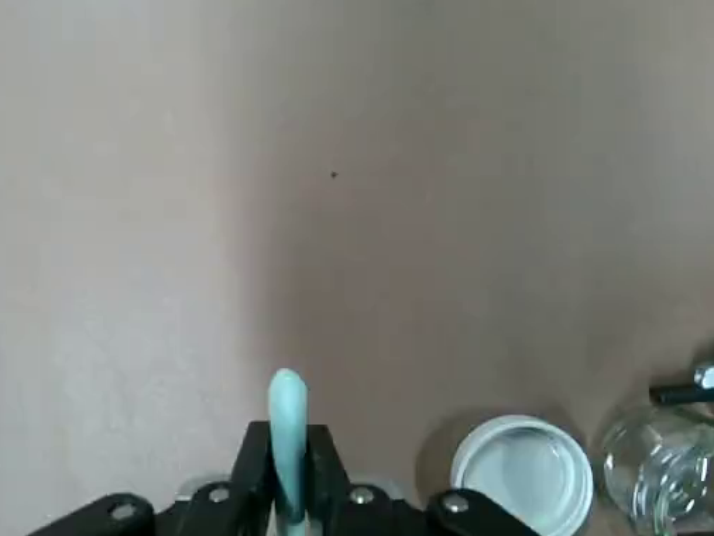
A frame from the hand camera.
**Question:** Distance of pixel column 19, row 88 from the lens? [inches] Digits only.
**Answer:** 12.1

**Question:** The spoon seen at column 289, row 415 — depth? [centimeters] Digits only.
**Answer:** 14.0

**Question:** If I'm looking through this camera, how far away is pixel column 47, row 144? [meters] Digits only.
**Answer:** 0.310

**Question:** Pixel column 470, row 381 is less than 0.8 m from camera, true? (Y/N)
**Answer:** Y.

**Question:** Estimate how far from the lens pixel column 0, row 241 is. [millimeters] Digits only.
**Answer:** 310

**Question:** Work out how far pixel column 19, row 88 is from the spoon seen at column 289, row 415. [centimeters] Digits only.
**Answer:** 28.4

